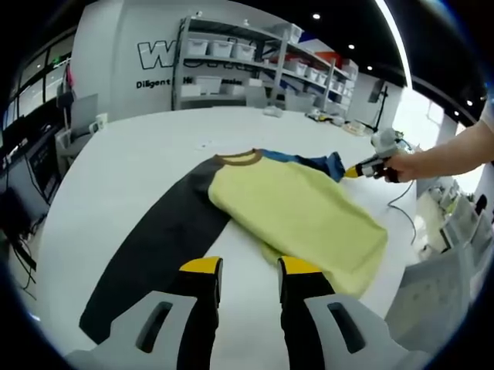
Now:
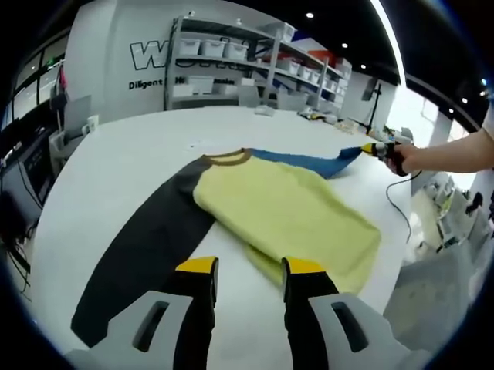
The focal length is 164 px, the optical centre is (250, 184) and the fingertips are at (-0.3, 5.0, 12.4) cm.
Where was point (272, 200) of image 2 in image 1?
[284, 200]
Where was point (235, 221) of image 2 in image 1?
[250, 219]
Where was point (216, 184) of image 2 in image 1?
[230, 184]
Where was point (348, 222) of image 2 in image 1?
[357, 222]
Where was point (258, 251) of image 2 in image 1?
[274, 249]
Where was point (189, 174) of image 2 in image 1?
[203, 173]
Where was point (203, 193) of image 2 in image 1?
[218, 192]
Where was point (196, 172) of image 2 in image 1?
[209, 171]
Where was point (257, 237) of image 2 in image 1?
[272, 236]
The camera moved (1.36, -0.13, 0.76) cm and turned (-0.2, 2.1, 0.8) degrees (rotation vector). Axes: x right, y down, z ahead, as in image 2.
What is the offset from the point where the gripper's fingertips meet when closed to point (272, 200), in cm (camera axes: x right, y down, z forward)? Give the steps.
Same point in image 1: (284, 200)
Lens distortion: small
With the camera's turn undone = (284, 200) rotated by (0.2, -2.1, -0.8) degrees = (278, 199)
Disparity in x = 278 - 272 = 6 px, too small to triangulate
Depth by eye ~ 30.9 cm
Right of the camera ~ 4.3 cm
Down from the camera ~ 3.1 cm
Offset = (right, down, depth) - fingertips = (4.3, 3.1, 30.9) - (-0.3, 5.0, 12.4) = (4.6, -1.9, 18.5) cm
Between the fingers? no
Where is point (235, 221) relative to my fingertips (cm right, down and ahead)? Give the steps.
Same point in image 1: (250, 219)
Lens distortion: small
With the camera's turn undone = (250, 219) rotated by (0.2, -2.1, -0.8) degrees = (244, 218)
Disparity in x = 244 - 235 = 9 px, too small to triangulate
Depth by eye ~ 22.4 cm
Right of the camera = (x - centre x) * depth / focal length = (235 - 250) * 22.4 / 164 = -2.0 cm
Down from the camera = (y - centre y) * depth / focal length = (221 - 184) * 22.4 / 164 = 5.1 cm
Offset = (right, down, depth) - fingertips = (-2.0, 5.1, 22.4) - (-0.3, 5.0, 12.4) = (-1.7, 0.1, 10.0) cm
Between the fingers? no
